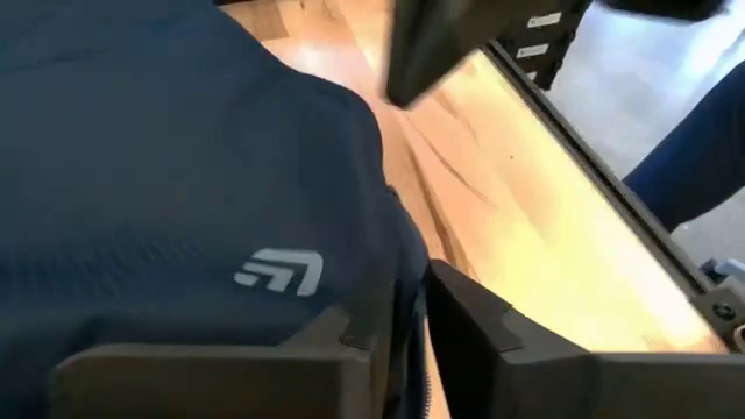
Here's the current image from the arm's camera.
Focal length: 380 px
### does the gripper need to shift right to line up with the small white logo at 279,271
Nope.

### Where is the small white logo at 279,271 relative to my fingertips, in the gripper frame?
51 mm left, then 23 mm down, then 45 mm forward.

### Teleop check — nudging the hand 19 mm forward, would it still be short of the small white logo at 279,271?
Yep.

